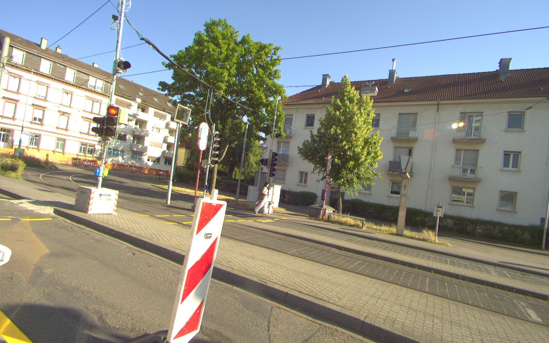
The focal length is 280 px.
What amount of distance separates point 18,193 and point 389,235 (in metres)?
13.7

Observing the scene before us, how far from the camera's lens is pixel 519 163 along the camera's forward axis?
68.0 feet

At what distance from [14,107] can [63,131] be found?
5.92 metres

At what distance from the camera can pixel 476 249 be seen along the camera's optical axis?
13.1 metres

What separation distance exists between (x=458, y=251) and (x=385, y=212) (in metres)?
10.1

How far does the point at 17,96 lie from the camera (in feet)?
121

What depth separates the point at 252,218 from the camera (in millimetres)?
12657

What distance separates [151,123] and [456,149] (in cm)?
4878

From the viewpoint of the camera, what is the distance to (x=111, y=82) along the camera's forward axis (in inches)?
300

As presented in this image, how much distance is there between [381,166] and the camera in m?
25.3

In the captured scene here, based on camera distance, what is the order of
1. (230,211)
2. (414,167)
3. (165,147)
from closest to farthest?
(230,211)
(414,167)
(165,147)

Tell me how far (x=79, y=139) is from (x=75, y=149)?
4.91 feet

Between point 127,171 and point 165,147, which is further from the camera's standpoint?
point 165,147

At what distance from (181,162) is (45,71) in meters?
33.3

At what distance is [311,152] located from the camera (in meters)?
15.2

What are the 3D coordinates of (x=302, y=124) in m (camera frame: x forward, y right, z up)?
(29.65, 2.82, 5.51)

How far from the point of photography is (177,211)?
11.3m

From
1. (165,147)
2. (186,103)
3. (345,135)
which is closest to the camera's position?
(345,135)

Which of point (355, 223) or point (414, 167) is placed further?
point (414, 167)

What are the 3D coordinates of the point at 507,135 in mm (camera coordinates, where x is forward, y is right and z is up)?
(21076, 17355, 3172)

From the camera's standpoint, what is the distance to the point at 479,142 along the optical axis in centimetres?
2160

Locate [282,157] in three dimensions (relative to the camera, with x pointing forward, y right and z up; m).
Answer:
(29.70, 0.73, 2.20)

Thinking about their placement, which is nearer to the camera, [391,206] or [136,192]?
[136,192]
